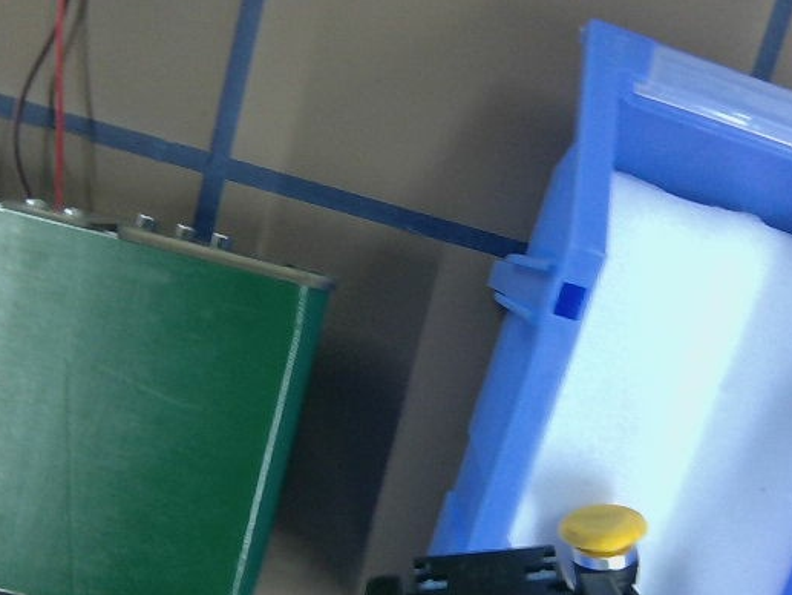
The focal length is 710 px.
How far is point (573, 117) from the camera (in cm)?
33.6
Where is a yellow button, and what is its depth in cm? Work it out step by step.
Location: (602, 531)
Edge pixels: (559, 531), (645, 531)
Apparent size = 645 - 559 = 86 px
Physical size ≈ 3.7 cm
Depth = focal length × physical size / apparent size = 710 × 3.7 / 86 = 30.5 cm
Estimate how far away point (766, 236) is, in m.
0.323
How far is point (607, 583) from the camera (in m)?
0.151
